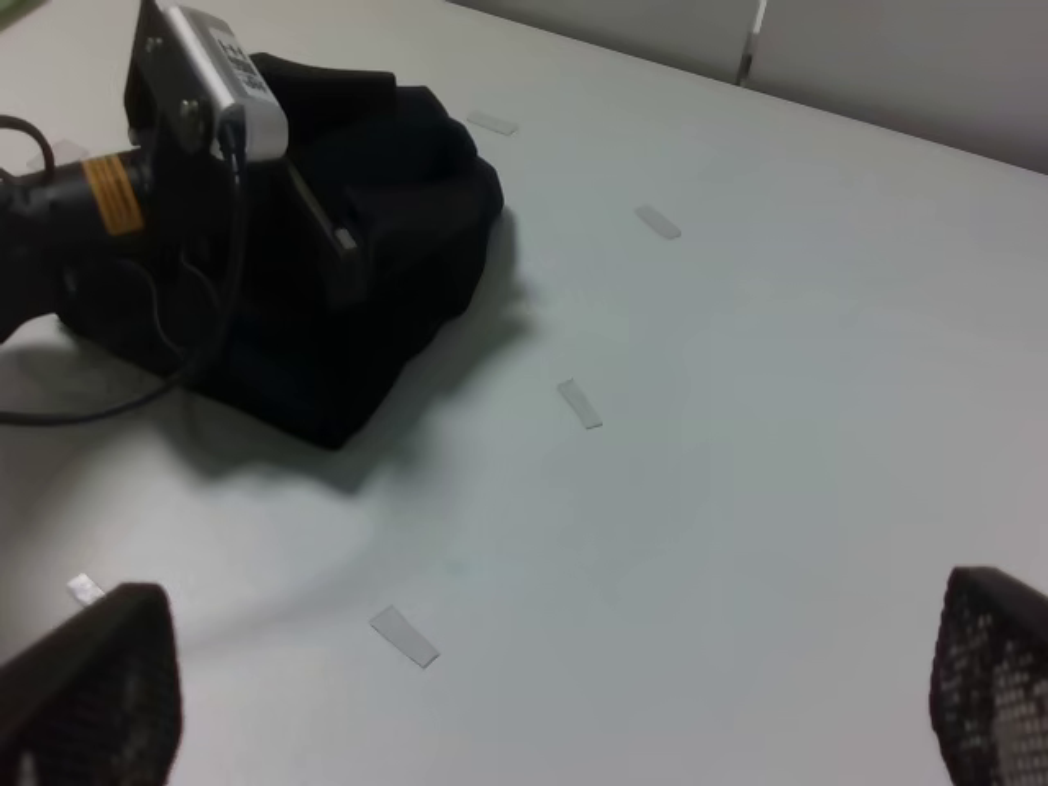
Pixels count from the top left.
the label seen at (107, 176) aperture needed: 1.4 cm
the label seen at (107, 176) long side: 2.9 cm
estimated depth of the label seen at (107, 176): 37.1 cm
